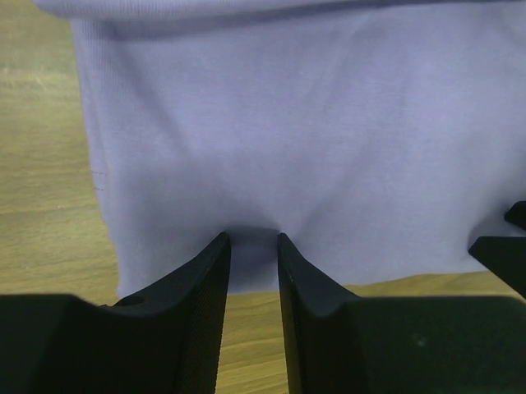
[request] whats the distance to the lavender cloth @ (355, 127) from the gripper fingers
[reply] 2.7in
